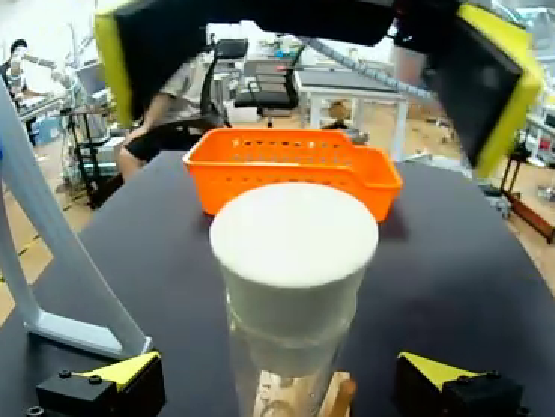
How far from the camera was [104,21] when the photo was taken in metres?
0.077

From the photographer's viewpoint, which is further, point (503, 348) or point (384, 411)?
point (503, 348)

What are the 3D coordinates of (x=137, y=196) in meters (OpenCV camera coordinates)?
(-0.244, -0.025, 0.523)

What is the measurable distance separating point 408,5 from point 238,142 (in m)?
0.454

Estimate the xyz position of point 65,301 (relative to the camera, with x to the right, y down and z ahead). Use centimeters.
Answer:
(-25.7, 10.6, 31.2)

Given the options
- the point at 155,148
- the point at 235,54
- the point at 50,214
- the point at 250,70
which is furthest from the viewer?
the point at 250,70

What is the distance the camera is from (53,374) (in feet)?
0.740

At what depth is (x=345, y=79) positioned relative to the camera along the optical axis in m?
1.851

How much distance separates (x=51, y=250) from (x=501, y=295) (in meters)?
0.463

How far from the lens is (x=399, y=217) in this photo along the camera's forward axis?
461 mm

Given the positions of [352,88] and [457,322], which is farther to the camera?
[352,88]

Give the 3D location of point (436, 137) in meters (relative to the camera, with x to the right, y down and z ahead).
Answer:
(1.879, -0.877, 3.406)

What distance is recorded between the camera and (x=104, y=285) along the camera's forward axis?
21.8cm

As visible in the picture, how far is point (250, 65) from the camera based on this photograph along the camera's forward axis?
3508 mm

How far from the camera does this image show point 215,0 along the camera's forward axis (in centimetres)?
11.3

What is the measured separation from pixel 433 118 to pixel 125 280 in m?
4.823

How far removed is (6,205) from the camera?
214.6 centimetres

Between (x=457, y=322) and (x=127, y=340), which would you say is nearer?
(x=127, y=340)

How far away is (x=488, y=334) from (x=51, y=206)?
41.2cm

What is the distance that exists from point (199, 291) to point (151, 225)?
0.534ft

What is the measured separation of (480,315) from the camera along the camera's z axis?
0.292 m

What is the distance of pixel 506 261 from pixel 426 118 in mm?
4511

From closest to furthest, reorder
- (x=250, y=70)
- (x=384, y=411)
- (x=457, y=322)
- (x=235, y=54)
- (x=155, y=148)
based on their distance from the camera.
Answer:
(x=384, y=411) → (x=457, y=322) → (x=155, y=148) → (x=235, y=54) → (x=250, y=70)
